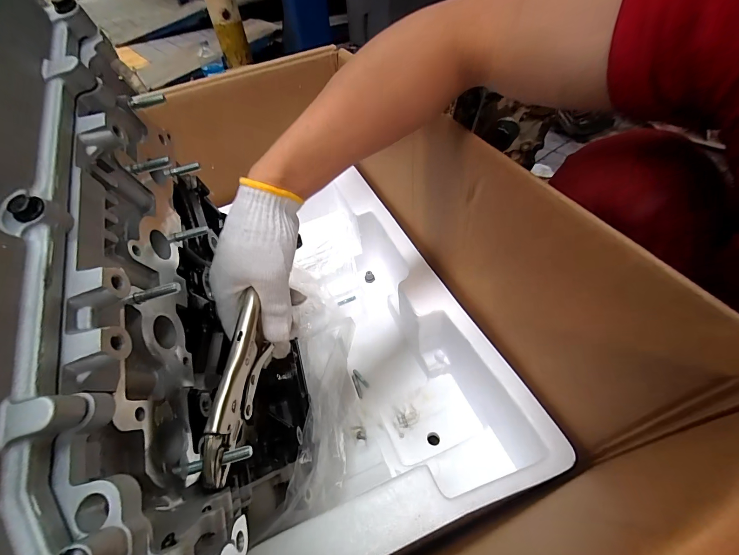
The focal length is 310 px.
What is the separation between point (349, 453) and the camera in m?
0.47

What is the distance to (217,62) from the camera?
5.387 feet

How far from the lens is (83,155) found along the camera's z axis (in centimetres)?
18.7

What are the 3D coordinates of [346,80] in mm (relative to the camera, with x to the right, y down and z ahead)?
(-20, -176, 279)

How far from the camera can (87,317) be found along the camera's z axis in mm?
152

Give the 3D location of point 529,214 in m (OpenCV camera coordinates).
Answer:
(0.148, -0.058, 0.290)

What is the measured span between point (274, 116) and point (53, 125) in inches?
22.47

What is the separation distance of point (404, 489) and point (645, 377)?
246mm

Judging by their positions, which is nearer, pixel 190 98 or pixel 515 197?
pixel 515 197

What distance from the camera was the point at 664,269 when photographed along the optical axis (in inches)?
7.92

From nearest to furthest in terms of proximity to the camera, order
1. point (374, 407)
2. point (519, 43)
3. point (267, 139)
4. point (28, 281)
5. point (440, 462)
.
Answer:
1. point (28, 281)
2. point (519, 43)
3. point (440, 462)
4. point (374, 407)
5. point (267, 139)

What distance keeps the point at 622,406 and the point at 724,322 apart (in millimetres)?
128

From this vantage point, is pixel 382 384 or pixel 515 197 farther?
pixel 382 384

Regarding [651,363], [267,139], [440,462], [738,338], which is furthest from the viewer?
[267,139]

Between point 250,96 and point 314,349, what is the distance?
1.710 ft

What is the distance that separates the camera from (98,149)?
0.19m

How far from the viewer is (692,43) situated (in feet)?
0.59

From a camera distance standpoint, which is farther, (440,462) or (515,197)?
(440,462)

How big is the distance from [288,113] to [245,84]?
100mm

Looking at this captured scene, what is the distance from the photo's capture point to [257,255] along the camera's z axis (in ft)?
0.88

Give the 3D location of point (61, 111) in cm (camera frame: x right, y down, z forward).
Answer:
(-17.8, -9.6, 18.2)

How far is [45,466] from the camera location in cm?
11.9

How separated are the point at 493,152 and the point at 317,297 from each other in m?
0.46
